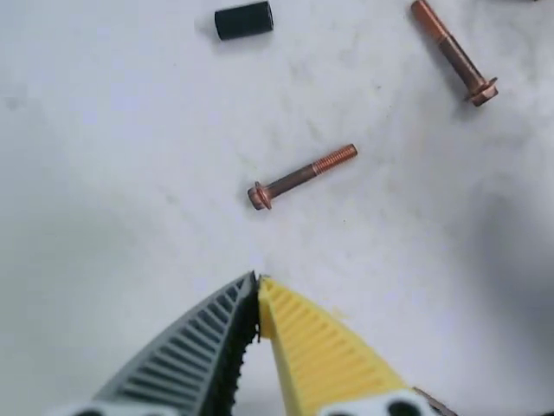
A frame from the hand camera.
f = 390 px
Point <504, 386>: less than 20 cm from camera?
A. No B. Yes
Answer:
A. No
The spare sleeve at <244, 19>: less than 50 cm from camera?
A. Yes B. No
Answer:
A. Yes
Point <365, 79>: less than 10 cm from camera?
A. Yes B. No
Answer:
B. No
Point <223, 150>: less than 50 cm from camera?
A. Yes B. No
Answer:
A. Yes
